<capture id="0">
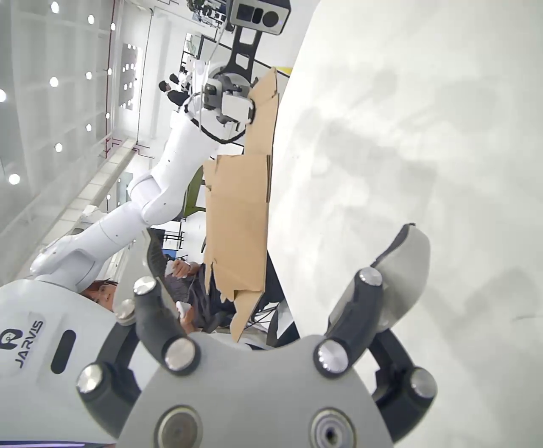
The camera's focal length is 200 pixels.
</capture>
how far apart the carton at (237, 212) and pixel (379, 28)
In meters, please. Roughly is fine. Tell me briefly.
It's about 0.38 m.
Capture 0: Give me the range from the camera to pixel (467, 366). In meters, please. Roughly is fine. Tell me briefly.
The depth is 0.16 m.
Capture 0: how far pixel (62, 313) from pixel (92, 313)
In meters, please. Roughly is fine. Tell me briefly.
My estimate is 0.05 m.
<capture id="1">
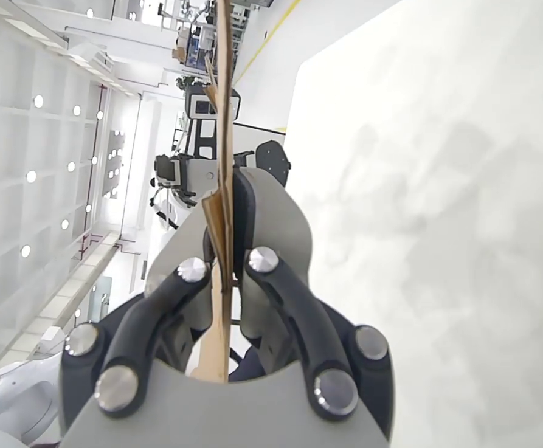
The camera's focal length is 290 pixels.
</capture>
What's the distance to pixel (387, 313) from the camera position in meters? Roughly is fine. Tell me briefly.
Pixel (387, 313) sits about 0.34 m away.
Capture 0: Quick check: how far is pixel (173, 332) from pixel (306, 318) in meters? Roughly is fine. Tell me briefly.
Approximately 0.38 m.
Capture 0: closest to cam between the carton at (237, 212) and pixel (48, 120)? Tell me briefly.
The carton at (237, 212), I think.
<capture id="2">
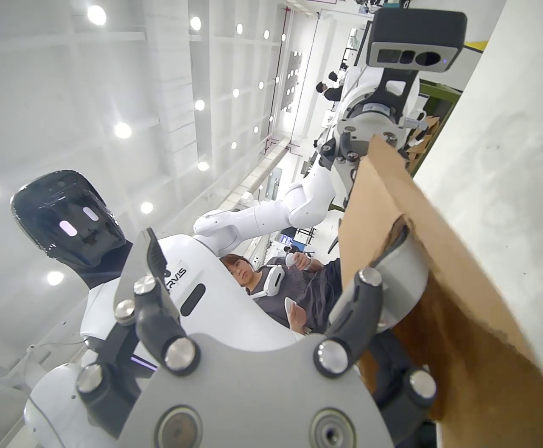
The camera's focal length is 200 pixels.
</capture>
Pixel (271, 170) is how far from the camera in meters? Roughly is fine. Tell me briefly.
Pixel (271, 170) sits about 6.95 m away.
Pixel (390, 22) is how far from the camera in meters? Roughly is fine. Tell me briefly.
Its depth is about 0.14 m.
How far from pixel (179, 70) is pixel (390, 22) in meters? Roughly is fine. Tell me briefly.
Just about 5.41 m.
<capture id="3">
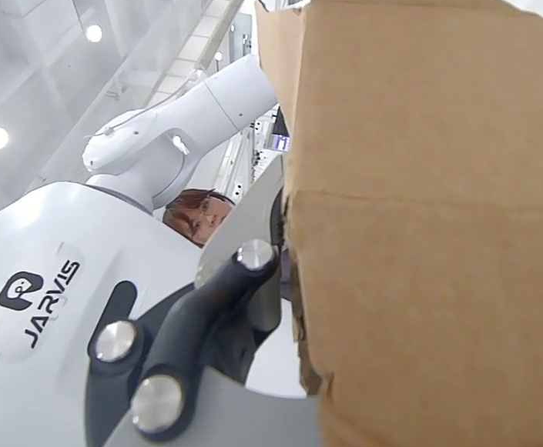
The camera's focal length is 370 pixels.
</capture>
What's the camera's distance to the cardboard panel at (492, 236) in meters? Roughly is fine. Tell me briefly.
That's 0.06 m.
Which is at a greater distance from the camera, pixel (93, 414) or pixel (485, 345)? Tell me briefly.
It would be pixel (93, 414).
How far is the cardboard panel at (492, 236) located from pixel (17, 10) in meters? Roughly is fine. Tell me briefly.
About 5.35 m, straight-line.
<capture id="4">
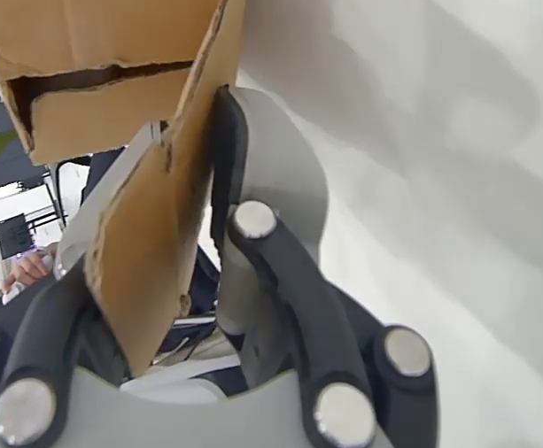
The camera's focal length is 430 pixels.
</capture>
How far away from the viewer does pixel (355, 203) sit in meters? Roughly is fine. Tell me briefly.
It's about 0.15 m away.
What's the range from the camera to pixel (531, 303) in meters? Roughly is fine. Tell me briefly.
0.11 m, roughly.
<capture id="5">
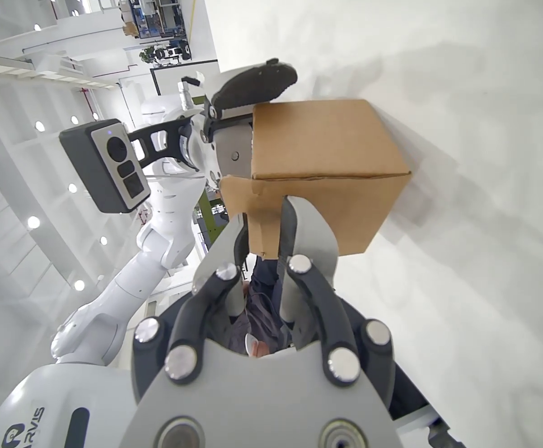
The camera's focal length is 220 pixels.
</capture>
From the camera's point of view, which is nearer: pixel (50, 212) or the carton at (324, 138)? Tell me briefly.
The carton at (324, 138) is nearer the lens.
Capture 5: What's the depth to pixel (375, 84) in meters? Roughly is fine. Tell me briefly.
That's 0.13 m.
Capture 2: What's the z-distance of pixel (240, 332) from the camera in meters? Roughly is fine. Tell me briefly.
Somewhere near 0.42 m.
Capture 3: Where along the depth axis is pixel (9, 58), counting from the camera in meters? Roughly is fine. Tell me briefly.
About 4.13 m from the camera.
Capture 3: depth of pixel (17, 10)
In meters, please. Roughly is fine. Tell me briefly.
Somewhere near 3.86 m.
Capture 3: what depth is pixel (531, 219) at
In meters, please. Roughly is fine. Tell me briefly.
Close to 0.06 m.
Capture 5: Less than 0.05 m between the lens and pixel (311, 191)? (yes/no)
No.
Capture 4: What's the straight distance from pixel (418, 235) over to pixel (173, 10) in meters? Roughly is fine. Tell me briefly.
It comes to 0.10 m.
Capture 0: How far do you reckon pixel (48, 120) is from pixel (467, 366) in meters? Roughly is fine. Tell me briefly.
approx 6.88 m
